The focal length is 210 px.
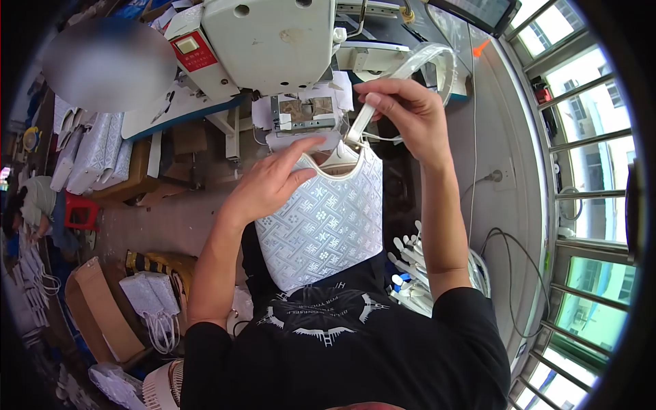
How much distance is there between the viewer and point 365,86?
0.200 meters

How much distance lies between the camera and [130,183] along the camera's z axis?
0.549m

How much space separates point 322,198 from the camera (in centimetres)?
35.9

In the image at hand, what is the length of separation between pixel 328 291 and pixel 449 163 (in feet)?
0.966

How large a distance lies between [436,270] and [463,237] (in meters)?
0.077

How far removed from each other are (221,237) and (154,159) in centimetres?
64.9

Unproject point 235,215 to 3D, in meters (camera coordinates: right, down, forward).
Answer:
(-0.114, 0.006, 0.272)

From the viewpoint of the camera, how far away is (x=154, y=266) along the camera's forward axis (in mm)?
891

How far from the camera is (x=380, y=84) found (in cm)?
19.5

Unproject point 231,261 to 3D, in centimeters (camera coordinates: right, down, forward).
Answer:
(-13.8, 7.9, 30.7)

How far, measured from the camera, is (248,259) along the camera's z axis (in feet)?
1.869

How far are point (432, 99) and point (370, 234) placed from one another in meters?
0.332

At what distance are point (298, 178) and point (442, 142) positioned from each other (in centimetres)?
20.2

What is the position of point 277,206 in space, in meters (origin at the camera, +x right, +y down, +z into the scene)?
(-0.060, -0.008, 0.297)

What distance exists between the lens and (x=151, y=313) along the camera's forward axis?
0.827 meters

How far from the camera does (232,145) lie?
3.303 ft

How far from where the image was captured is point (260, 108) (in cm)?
33.4
